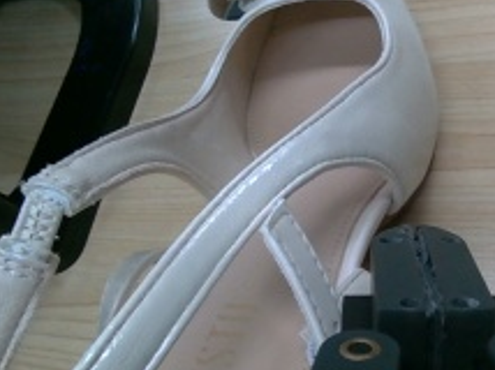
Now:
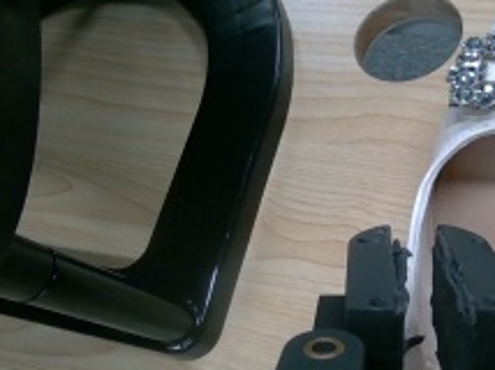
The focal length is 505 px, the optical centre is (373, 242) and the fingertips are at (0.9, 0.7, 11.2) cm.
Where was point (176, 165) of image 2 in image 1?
[46, 118]
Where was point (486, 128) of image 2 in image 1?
[256, 9]
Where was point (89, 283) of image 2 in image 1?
out of view
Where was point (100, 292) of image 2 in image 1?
out of view
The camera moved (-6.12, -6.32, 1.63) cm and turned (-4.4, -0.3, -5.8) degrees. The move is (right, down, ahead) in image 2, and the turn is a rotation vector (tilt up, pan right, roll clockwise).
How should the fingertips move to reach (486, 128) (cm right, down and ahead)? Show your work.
In image 1: (256, 9)
Lens distortion: small
With the camera's turn undone = (256, 9) rotated by (4.4, 0.3, 5.8) degrees = (281, -51)
Disparity in x = 281 − 486 = -205 px
Pixels from centre = 281 − 373 = -92 px
Depth = (focal length × move right − pixels from centre × move ahead) ÷ disparity = (505 × (-6.12) − (-92) × 1.63) ÷ (-205) = (-3090.6 − (-149.96)) ÷ (-205) = -2940.64 ÷ (-205) = 14.3 cm
Right of the camera = (x − centre x) × depth ÷ focal length = (486 − 373) × 14.3 ÷ 505 = 3.2 cm
Down from the camera = (y − centre y) × depth ÷ focal length = (128 − 242) × 14.3 ÷ 505 = -3.2 cm
Offset = (right, down, depth) − fingertips = (3.2, -3.2, 14.3) − (0.9, 0.7, 11.2) = (2.3, -3.9, 3.1) cm
Is that point where the fingertips would close? no
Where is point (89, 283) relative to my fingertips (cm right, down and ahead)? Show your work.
In image 1: out of view, so can't triangulate
Depth ≈ 14.5 cm
Right of the camera = (x − centre x) × depth ÷ focal length = (89 − 373) × 14.5 ÷ 505 = -8.2 cm
Down from the camera = (y − centre y) × depth ÷ focal length = (283 − 242) × 14.5 ÷ 505 = 1.2 cm
Offset = (right, down, depth) − fingertips = (-8.2, 1.2, 14.5) − (0.9, 0.7, 11.2) = (-9.1, 0.5, 3.3) cm
Is that point where the fingertips would close? no
